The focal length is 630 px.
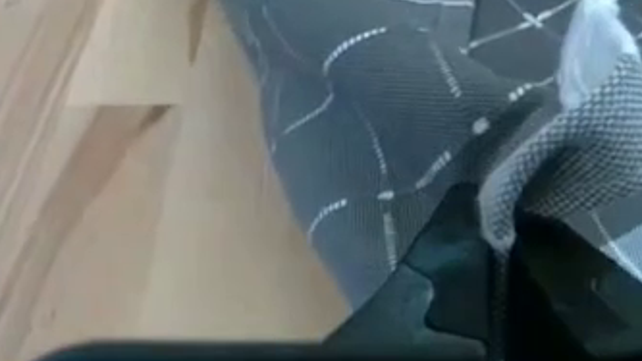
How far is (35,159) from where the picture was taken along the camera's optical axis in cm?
23.2

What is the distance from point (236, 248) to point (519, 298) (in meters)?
0.140

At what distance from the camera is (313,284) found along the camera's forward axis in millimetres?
200

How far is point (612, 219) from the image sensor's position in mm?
180

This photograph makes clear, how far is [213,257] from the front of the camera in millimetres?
208

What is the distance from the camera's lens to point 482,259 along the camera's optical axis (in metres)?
0.076

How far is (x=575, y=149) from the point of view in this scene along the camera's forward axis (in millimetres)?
91

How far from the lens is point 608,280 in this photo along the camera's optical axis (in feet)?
0.223

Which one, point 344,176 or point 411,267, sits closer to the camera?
point 411,267

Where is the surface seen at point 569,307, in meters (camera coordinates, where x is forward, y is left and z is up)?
(0.064, -0.026, -0.013)

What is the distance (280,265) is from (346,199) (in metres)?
0.055

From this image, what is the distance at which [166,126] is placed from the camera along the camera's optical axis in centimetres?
23.5

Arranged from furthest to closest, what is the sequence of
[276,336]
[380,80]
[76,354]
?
[276,336] > [380,80] > [76,354]

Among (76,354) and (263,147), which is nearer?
(76,354)

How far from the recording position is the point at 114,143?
233 millimetres

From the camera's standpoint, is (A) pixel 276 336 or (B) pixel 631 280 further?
(A) pixel 276 336

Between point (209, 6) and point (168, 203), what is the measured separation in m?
0.092

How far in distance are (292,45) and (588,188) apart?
0.099m

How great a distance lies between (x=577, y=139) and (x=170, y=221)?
0.154 meters

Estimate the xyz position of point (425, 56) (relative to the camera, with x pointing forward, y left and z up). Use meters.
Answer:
(0.138, -0.024, 0.028)

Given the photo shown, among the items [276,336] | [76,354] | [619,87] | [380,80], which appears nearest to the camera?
[76,354]

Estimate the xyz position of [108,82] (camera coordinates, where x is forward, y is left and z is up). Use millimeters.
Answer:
(248, 78, 38)

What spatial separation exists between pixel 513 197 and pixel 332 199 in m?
0.075
